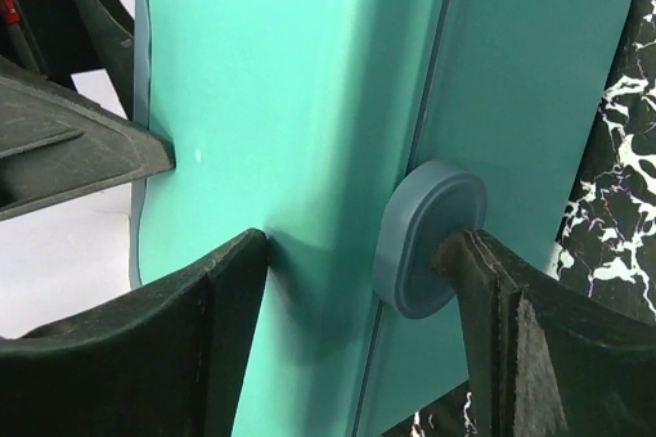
sideways alignment to the round grey latch (centimeters; use signs: + is left): -2
